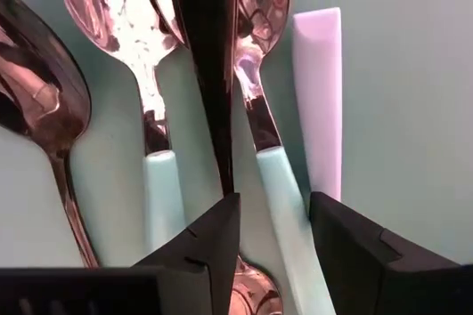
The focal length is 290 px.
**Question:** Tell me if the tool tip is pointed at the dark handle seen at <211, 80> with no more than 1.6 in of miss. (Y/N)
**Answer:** N

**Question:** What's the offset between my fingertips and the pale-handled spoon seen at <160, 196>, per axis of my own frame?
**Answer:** left 1.7 in, then up 0.3 in, then back 0.1 in

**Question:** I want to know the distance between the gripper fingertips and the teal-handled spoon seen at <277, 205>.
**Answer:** 0.1 in

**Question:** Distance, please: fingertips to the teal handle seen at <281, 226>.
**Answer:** 0.3 in

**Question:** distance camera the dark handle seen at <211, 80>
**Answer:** 3.8 in

